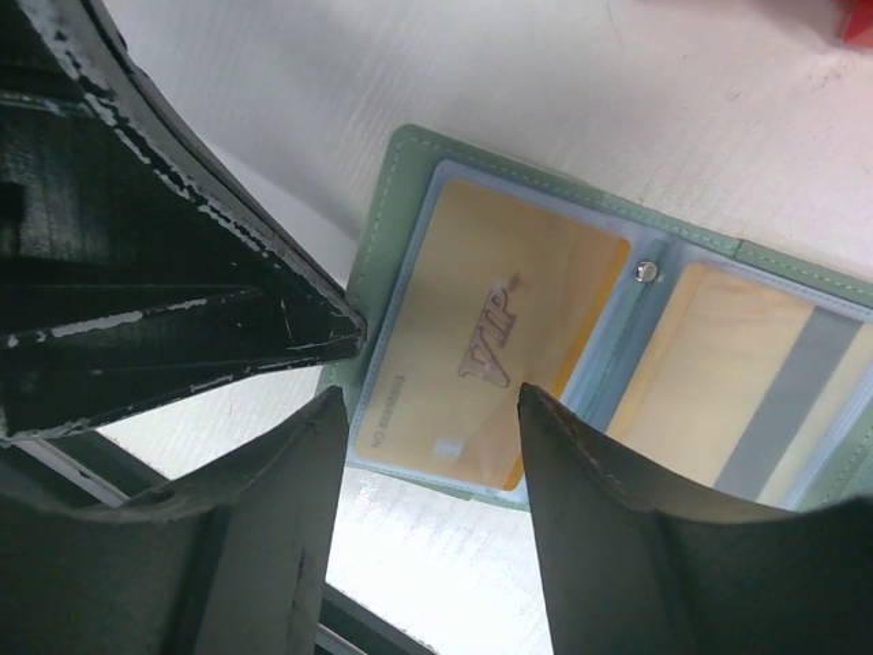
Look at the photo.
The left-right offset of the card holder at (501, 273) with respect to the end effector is 0.9 inches to the right.
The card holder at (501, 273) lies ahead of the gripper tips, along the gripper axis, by 1.4 inches.
